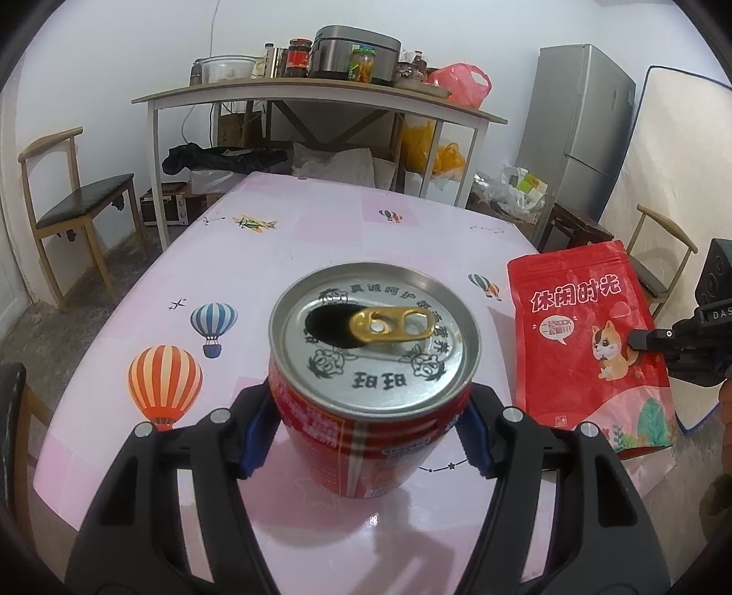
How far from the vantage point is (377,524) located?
0.368 feet

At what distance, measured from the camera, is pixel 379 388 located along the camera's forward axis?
0.203ft

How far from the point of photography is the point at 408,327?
76mm

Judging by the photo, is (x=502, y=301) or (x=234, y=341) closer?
(x=234, y=341)

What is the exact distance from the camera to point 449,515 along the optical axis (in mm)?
118

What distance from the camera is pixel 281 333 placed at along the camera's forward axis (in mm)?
72

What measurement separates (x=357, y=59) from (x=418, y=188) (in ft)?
3.44

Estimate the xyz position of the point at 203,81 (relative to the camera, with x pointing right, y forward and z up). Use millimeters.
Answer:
(-633, 720, 812)

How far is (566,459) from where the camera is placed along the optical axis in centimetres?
5.4

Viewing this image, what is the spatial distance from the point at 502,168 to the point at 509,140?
0.831 ft

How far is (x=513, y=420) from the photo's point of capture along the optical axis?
0.07 meters

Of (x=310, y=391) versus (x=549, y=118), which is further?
(x=549, y=118)

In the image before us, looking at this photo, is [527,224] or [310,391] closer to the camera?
[310,391]

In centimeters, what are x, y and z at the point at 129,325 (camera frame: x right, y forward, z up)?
(-20.9, 18.0, -3.0)

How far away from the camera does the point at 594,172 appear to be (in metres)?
1.32

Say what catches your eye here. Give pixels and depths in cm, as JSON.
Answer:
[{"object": "red can", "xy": [371, 403], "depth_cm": 5.9}, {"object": "red snack pouch", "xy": [590, 343], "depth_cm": 17.7}, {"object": "pink balloon-print counter", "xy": [275, 238], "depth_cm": 34.7}]

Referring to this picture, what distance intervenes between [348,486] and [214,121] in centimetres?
158.0
